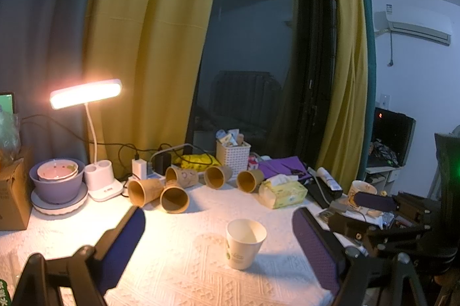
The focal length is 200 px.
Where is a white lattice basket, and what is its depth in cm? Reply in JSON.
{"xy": [234, 157], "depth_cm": 70.1}
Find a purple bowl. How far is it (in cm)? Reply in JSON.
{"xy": [54, 193], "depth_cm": 35.1}
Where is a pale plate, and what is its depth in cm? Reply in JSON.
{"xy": [76, 201], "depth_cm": 40.1}
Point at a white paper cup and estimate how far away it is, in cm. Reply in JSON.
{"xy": [245, 234], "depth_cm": 36.5}
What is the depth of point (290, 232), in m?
0.448
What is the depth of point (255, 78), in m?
1.036
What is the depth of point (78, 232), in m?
0.340
